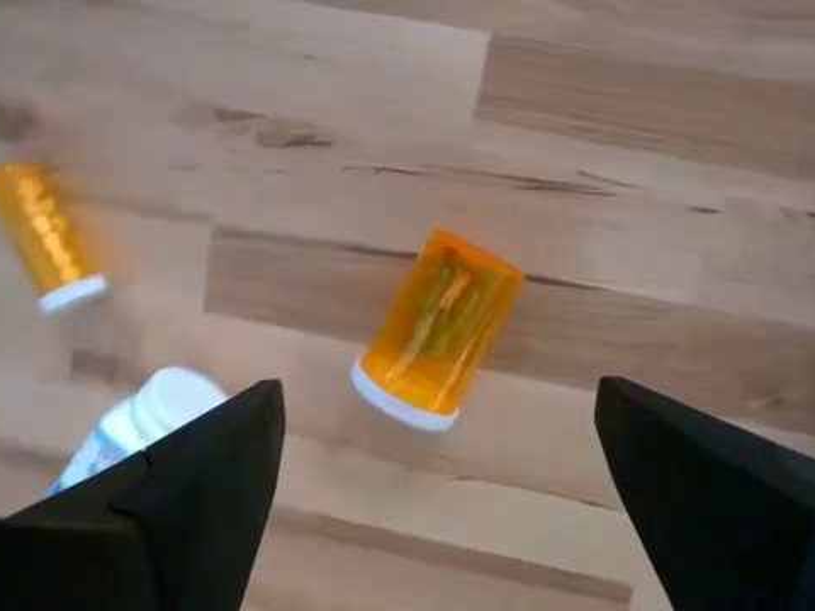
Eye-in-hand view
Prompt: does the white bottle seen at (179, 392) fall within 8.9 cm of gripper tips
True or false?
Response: False

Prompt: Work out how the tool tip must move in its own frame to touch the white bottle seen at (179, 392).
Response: Left: 10.2 cm, down: 6.0 cm, forward: 10.8 cm

